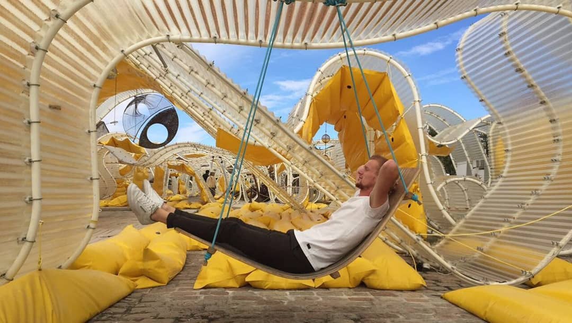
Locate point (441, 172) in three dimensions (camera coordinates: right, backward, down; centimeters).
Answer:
(748, -1605, 51)

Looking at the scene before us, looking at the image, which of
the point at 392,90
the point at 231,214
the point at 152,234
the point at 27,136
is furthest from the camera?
the point at 231,214

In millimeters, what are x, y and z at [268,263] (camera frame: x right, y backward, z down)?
(-123, -2398, 729)

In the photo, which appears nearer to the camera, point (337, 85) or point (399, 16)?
point (399, 16)

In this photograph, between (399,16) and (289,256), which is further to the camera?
(399,16)

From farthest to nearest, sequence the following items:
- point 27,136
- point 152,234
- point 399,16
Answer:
point 152,234 → point 399,16 → point 27,136

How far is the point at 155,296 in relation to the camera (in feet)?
10.5

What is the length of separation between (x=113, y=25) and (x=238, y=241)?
2.15 m

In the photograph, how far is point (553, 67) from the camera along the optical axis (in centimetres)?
462

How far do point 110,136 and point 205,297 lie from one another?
44.9 feet

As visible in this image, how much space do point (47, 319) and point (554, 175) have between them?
223 inches

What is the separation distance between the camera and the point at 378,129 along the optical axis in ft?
22.4

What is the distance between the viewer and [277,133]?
4.91 m

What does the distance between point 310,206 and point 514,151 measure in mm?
7979

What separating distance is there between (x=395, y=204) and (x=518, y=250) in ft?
9.00

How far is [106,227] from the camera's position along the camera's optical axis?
7812 mm

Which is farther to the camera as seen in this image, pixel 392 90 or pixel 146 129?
pixel 146 129

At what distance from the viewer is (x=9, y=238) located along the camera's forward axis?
7.02 ft

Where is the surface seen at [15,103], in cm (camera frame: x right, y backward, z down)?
(-176, -218, -38)

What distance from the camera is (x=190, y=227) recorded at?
239cm

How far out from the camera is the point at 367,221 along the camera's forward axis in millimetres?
2443

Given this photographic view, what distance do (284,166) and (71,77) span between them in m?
11.6

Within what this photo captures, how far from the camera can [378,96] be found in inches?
246
